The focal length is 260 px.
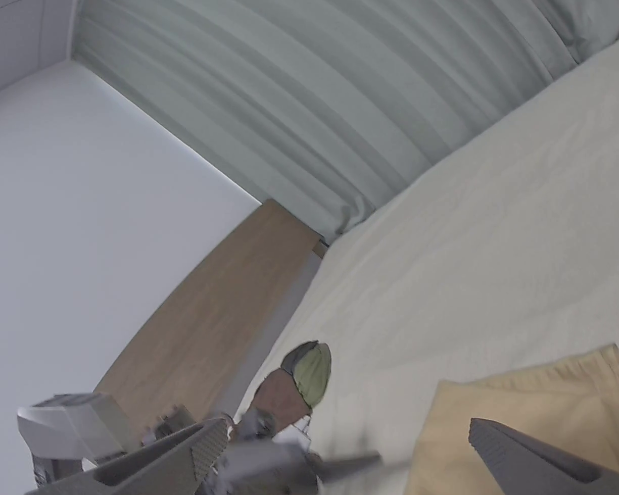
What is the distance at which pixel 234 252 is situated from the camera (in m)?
1.285

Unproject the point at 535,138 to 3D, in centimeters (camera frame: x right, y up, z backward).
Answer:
(54.4, 29.8, -49.5)

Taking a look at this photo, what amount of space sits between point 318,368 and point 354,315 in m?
0.167

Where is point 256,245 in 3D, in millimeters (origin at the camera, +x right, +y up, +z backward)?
(-273, 12, -1362)

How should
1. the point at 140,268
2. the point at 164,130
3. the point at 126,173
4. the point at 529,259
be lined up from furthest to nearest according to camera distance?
the point at 164,130, the point at 126,173, the point at 140,268, the point at 529,259

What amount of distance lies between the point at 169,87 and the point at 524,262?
1798 mm

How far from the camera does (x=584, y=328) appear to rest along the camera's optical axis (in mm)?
162

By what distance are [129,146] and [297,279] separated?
1.252 m

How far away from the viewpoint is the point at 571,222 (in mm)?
261

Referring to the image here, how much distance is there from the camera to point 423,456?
0.677 ft

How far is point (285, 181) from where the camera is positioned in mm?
1450

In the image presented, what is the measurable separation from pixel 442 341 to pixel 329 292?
63.9cm

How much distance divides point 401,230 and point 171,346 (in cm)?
94.9

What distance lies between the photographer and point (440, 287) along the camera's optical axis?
0.431m

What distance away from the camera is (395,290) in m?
0.564

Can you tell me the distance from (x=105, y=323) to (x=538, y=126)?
62.82 inches

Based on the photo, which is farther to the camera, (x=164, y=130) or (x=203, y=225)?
(x=164, y=130)

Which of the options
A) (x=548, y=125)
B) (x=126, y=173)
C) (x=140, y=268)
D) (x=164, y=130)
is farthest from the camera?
(x=164, y=130)

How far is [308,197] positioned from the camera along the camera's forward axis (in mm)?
1448

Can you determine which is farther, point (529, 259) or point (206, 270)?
point (206, 270)

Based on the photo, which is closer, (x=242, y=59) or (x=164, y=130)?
(x=242, y=59)

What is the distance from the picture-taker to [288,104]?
3.962 feet

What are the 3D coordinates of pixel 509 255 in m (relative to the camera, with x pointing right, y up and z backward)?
(0.305, -0.002, -0.335)
